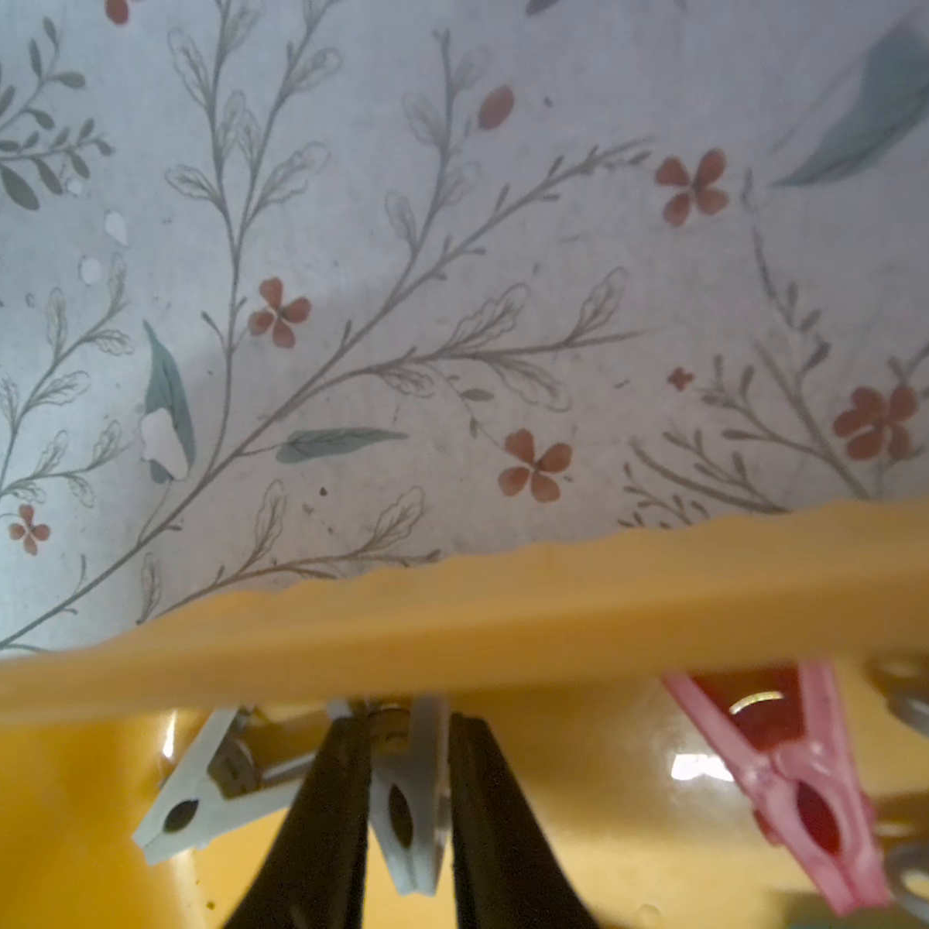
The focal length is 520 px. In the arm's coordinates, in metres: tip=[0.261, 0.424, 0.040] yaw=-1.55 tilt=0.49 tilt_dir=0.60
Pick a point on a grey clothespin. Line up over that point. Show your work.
Grey clothespin: at (414, 806)
Going straight down, the gripper lands at: (412, 748)
Offset right in the picture: about 0.001 m
Offset up in the picture: about -0.009 m
Picture right, in the arm's axes = (cos(yaw), sin(yaw)) = (cos(-1.55), sin(-1.55)) = (0.021, -1.000)
Picture up, in the arm's axes = (-sin(yaw), cos(yaw)) = (1.000, 0.021)
Move = offset right * picture right + offset up * picture up = 0.001 * (0.021, -1.000) + (-0.009) * (1.000, 0.021) = (-0.009, -0.001) m
Goal = tip + move = (0.261, 0.424) + (-0.009, -0.001) = (0.252, 0.423) m
Length of the move = sqrt((-0.009)^2 + (-0.001)^2) = 0.009 m
Lined up to begin with (within 0.02 m)? 0.009 < 0.02, so yes
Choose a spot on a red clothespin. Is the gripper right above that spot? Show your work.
Red clothespin: at (797, 773)
Going straight down, the gripper lands at: (412, 748)
Offset right in the picture: about 0.063 m
Offset up in the picture: about 0.004 m
Picture right, in the arm's axes = (cos(yaw), sin(yaw)) = (cos(-1.55), sin(-1.55)) = (0.021, -1.000)
Picture up, in the arm's axes = (-sin(yaw), cos(yaw)) = (1.000, 0.021)
Move = offset right * picture right + offset up * picture up = 0.063 * (0.021, -1.000) + 0.004 * (1.000, 0.021) = (0.005, -0.063) m
Goal = tip + move = (0.261, 0.424) + (0.005, -0.063) = (0.266, 0.361) m
Length of the move = sqrt(0.005^2 + (-0.063)^2) = 0.063 m
Lined up (within 0.02 m)? 0.063 >= 0.02, so no
